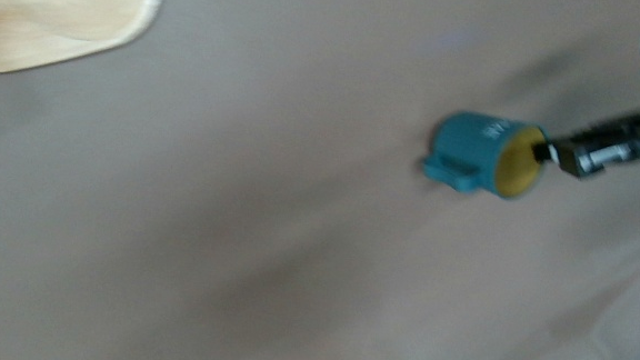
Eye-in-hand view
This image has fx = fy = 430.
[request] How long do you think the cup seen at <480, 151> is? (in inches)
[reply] 4.6in
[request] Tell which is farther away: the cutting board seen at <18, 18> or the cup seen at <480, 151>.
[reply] the cup
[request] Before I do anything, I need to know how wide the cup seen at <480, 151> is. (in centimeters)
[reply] 7.7cm
